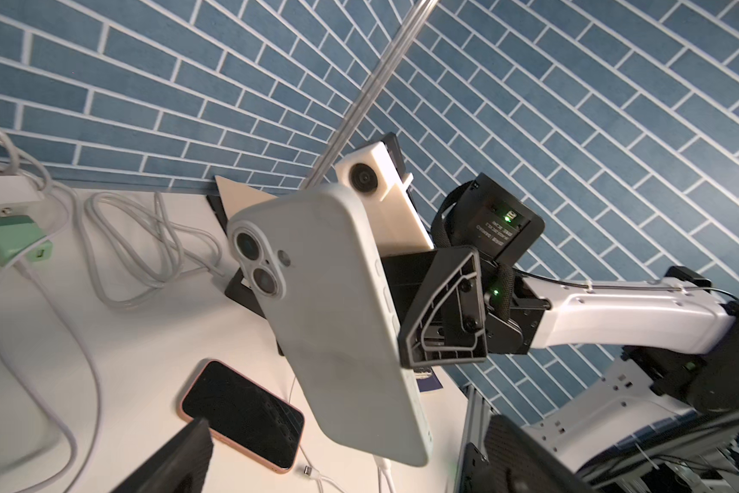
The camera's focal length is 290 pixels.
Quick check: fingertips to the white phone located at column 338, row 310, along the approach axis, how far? Estimated 1.3 in.
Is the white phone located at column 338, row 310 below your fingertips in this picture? No.
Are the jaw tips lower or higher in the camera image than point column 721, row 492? The jaw tips are higher in the camera image.
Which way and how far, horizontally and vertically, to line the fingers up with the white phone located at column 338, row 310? It needs 0.2 in left and 0.6 in up.
